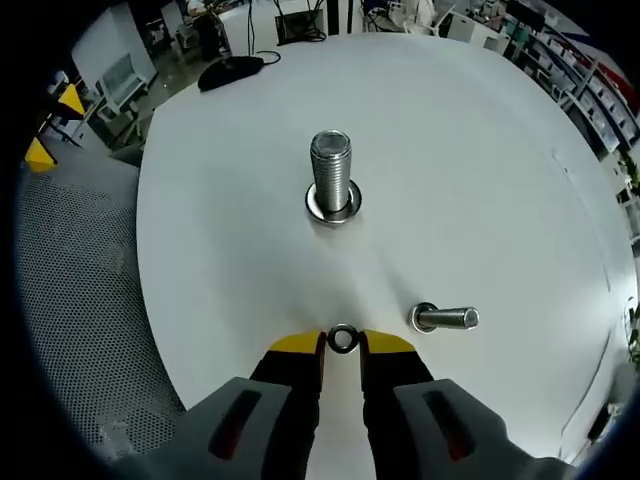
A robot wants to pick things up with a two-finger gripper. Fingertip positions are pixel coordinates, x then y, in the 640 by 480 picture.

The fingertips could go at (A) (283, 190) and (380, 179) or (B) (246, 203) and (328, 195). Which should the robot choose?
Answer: A

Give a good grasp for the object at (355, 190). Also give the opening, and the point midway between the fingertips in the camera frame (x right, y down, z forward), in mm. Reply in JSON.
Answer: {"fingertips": [[303, 187], [358, 174]], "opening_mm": 32, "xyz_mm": [-1, -32, 114]}

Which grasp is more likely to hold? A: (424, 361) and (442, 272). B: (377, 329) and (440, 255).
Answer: A

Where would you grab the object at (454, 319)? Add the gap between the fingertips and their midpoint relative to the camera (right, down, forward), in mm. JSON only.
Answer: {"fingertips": [[439, 345], [444, 289]], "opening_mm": 31, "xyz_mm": [57, 41, 93]}

